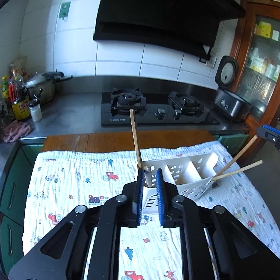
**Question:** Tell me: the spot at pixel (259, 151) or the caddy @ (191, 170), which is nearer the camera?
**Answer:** the caddy @ (191, 170)

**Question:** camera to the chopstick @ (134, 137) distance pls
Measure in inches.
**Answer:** around 8.6 in

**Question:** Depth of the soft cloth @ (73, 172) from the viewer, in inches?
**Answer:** around 14.0 in

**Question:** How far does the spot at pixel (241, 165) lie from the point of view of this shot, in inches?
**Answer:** around 37.6 in

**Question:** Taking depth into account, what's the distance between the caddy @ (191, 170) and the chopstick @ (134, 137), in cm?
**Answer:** around 15.5 cm

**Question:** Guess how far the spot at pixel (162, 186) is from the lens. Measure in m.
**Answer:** around 0.082 m

